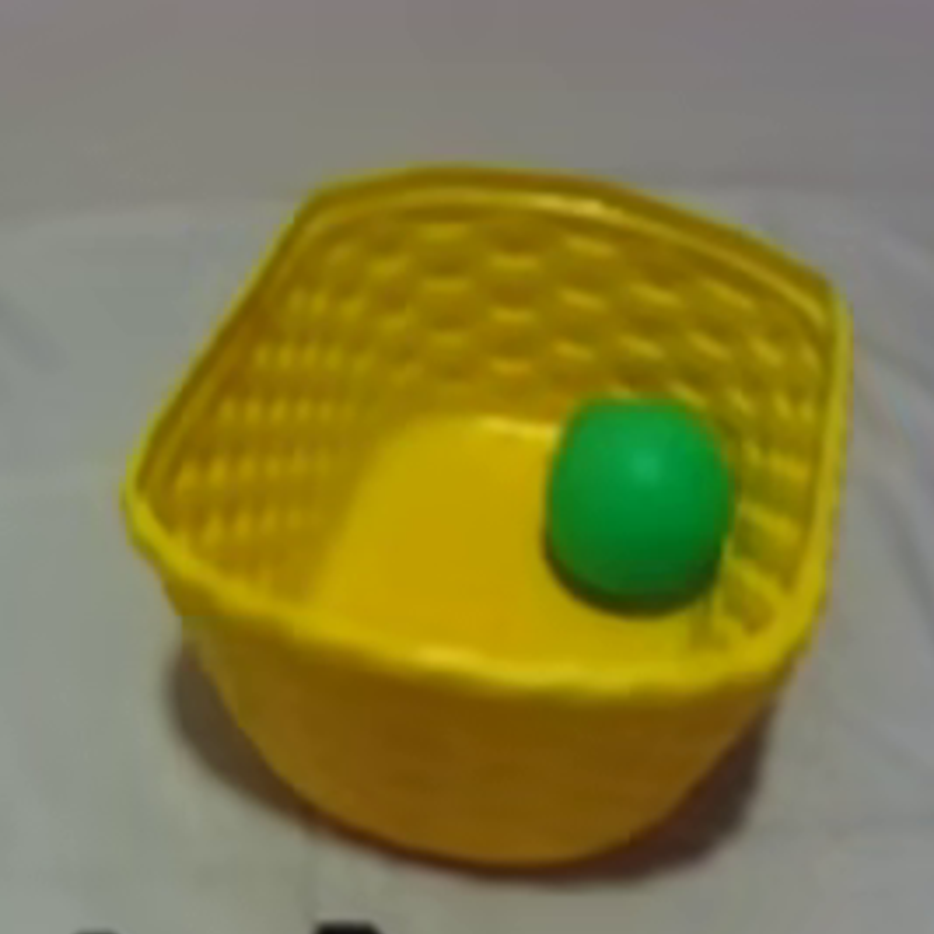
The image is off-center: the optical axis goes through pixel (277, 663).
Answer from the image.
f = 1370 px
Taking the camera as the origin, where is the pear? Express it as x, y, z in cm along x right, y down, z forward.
(11.3, -5.0, 40.8)

